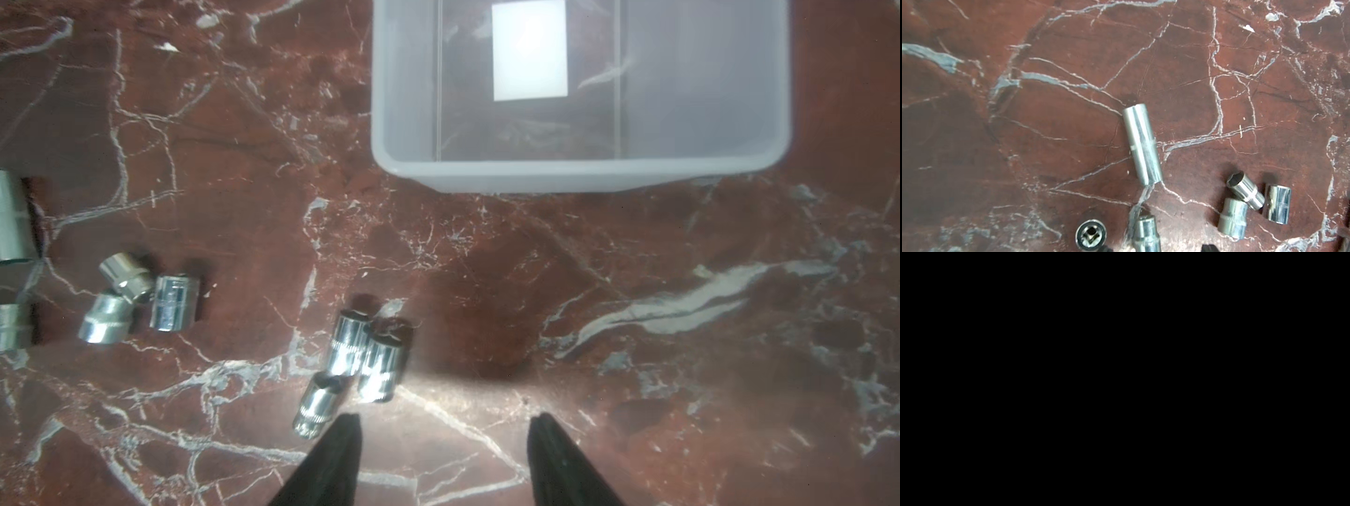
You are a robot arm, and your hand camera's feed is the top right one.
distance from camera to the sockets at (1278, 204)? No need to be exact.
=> 6in
